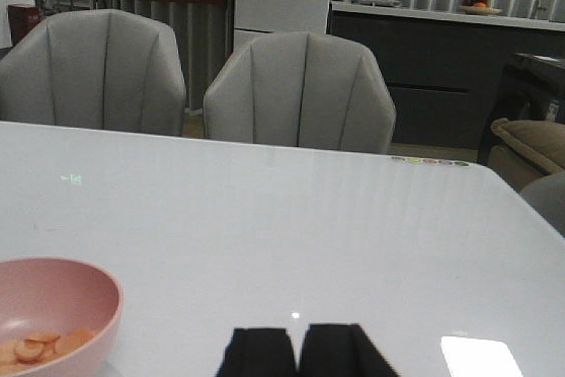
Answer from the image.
Prompt: can u tell if the bowl located at x=60, y=295 is left or right of gripper
Response: Left.

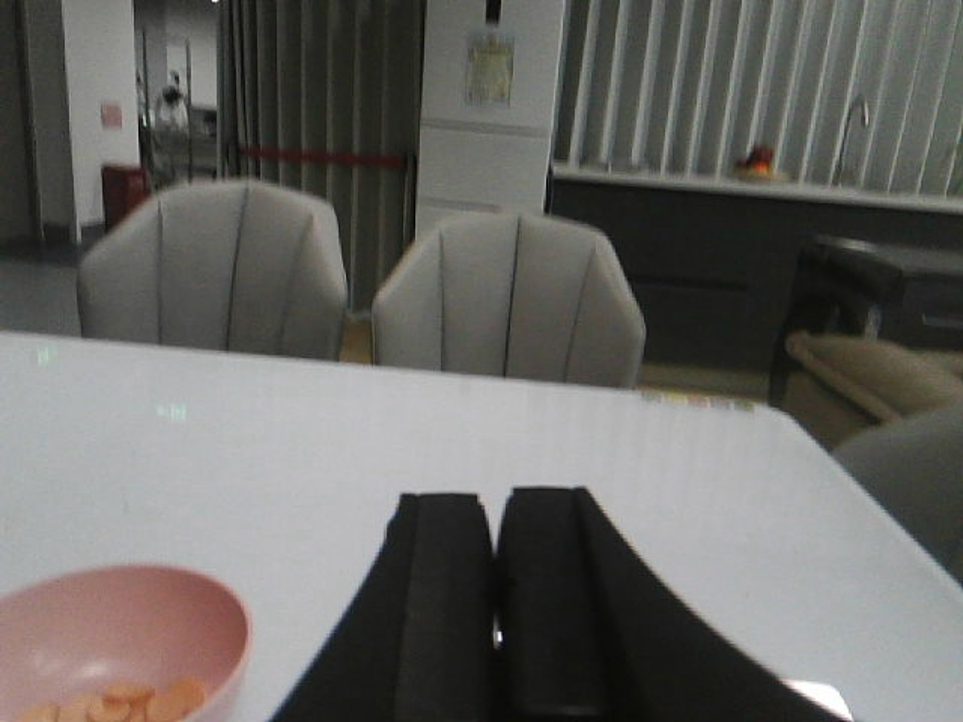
Prompt: can u tell if the bowl located at x=88, y=630 is left or right of gripper
Response: Left.

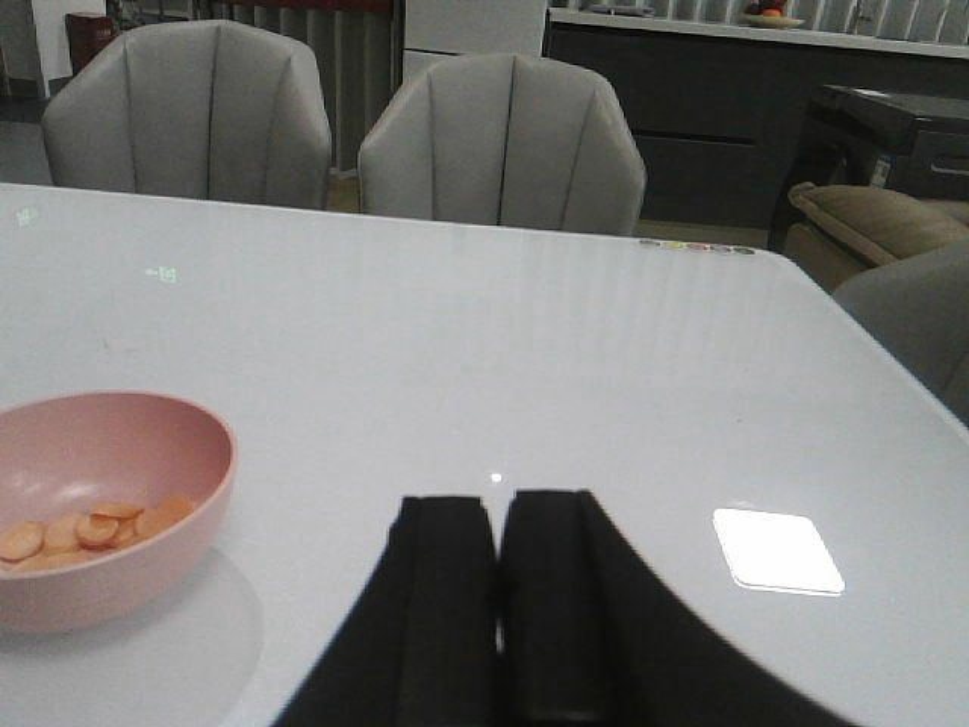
Prompt: can u tell if the bowl located at x=79, y=453 is left or right of gripper
Response: Left.

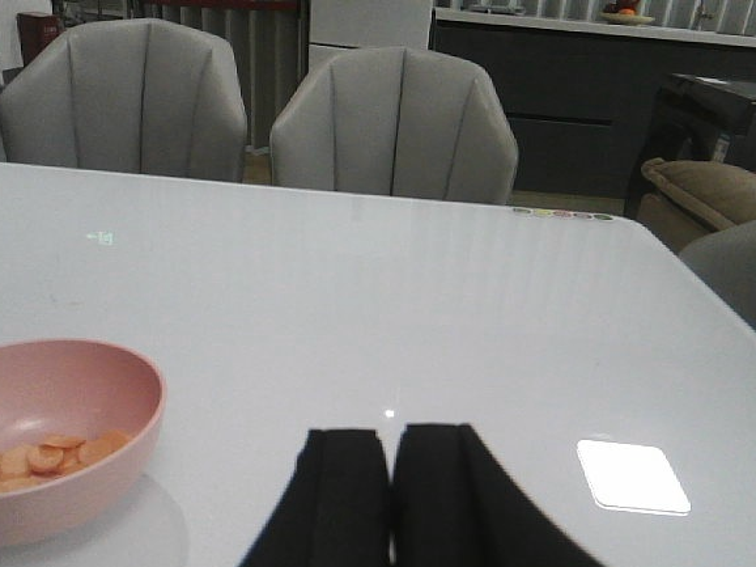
Prompt: can u tell if the bowl located at x=26, y=392 is left or right of gripper
Response: Left.

